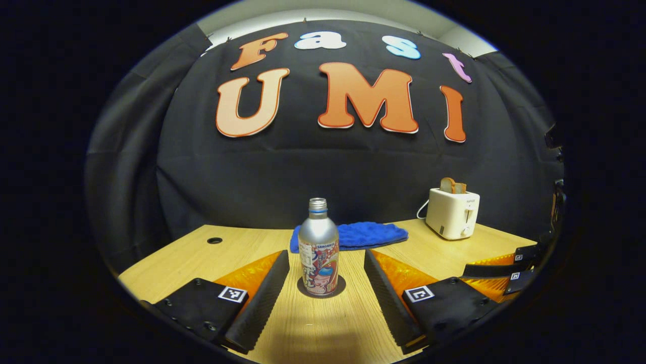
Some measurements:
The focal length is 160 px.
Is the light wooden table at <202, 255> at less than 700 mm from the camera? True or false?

True.

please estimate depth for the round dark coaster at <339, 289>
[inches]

Around 9.3 in.

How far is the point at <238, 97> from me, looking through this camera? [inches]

Around 18.8 in.

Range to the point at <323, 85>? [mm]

Around 471 mm.

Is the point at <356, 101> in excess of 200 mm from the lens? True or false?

True.

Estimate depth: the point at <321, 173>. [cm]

Around 51.7 cm.

